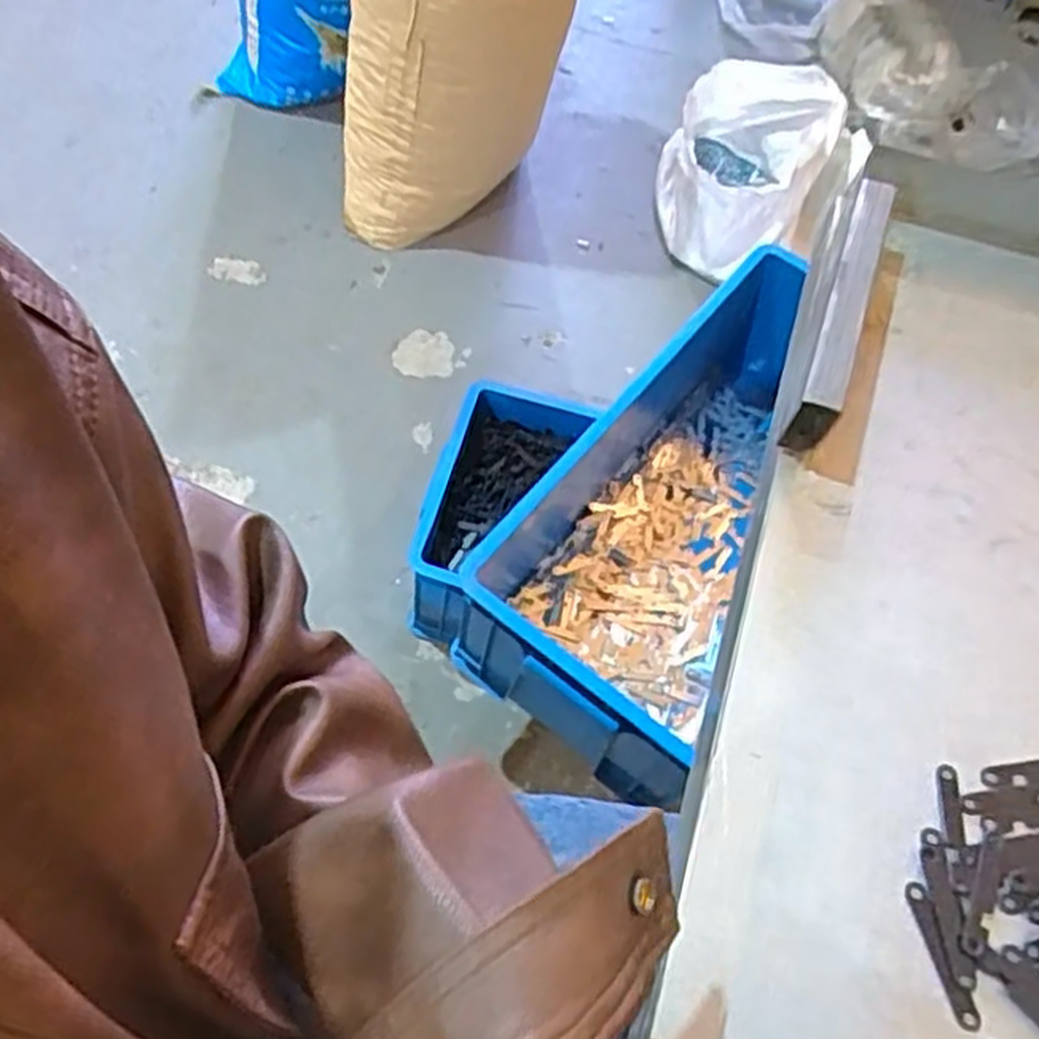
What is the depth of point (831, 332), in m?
0.48
